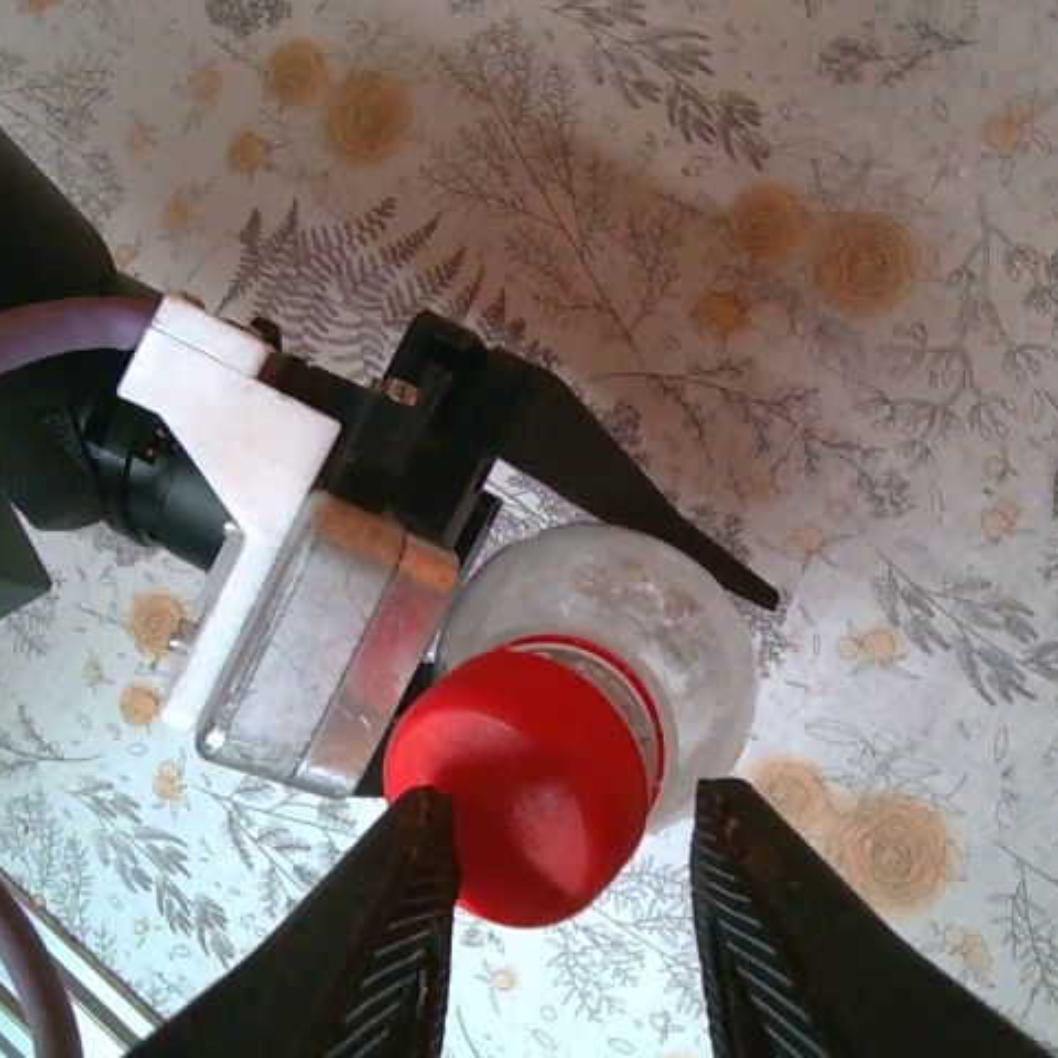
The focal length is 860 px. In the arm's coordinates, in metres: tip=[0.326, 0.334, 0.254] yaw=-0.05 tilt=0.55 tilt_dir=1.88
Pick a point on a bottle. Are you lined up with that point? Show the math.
Bottle: at (594, 693)
Spot straight below the gripper: (578, 824)
Gap right in the picture ≈ 0.002 m
Gap up in the picture ≈ 0.014 m
Picture right, in the arm's axes = (cos(yaw), sin(yaw)) = (cos(-0.05), sin(-0.05)) = (0.999, -0.050)
Picture up, in the arm's axes = (-sin(yaw), cos(yaw)) = (0.050, 0.999)
Move = gap right × picture right + gap up × picture up = 0.002 × (0.999, -0.050) + 0.014 × (0.050, 0.999) = (0.003, 0.014) m
Target = tip + move = (0.326, 0.334) + (0.003, 0.014) = (0.329, 0.348) m
Length of the move = √(0.003² + 0.014²) = 0.014 m
Lined up (within 0.02 m)? 0.014 < 0.02, so yes
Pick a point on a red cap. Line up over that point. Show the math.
Red cap: at (536, 759)
Spot straight below the gripper: (578, 824)
Gap right in the picture ≈ -0.003 m
Gap up in the picture ≈ 0.008 m
Picture right, in the arm's axes = (cos(yaw), sin(yaw)) = (cos(-0.05), sin(-0.05)) = (0.999, -0.050)
Picture up, in the arm's axes = (-sin(yaw), cos(yaw)) = (0.050, 0.999)
Move = gap right × picture right + gap up × picture up = -0.003 × (0.999, -0.050) + 0.008 × (0.050, 0.999) = (-0.003, 0.008) m
Target = tip + move = (0.326, 0.334) + (-0.003, 0.008) = (0.323, 0.342) m
Length of the move = √((-0.003)² + 0.008²) = 0.009 m
Already lined up (within 0.02 m)? 0.009 < 0.02, so yes
